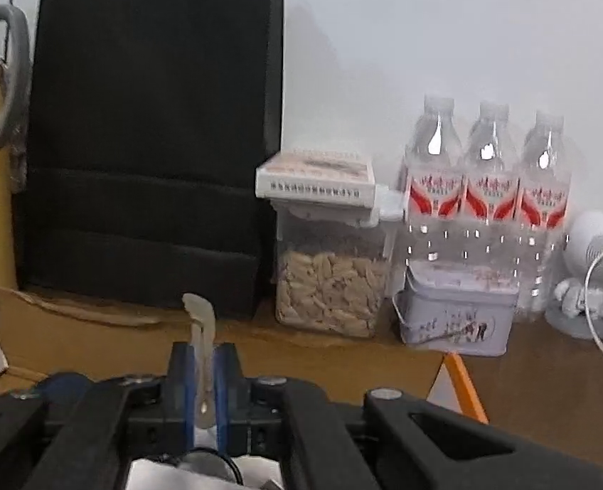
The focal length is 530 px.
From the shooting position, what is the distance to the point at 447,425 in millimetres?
83

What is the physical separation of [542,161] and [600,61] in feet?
0.481

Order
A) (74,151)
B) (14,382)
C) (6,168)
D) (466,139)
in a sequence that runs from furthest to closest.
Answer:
(466,139) > (74,151) > (6,168) > (14,382)

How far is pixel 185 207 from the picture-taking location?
1.565ft

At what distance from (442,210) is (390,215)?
111 mm

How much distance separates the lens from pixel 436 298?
456 millimetres

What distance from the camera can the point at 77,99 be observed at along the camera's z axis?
0.471 metres

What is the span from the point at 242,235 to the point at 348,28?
25.2 cm

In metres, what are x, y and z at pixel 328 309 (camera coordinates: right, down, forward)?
(0.025, 0.057, 0.473)

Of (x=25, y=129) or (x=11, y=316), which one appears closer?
(x=11, y=316)

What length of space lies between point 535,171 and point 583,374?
0.211 meters

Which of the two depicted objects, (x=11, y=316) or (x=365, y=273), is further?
(x=365, y=273)

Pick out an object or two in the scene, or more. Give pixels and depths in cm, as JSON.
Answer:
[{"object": "box", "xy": [332, 363], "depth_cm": 31.3}]

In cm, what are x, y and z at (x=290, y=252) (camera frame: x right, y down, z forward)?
(-1.0, 0.7, 47.0)

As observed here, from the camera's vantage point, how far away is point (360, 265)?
459 millimetres

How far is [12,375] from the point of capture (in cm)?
33.0

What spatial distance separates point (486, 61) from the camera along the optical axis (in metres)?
0.525

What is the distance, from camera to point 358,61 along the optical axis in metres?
0.540
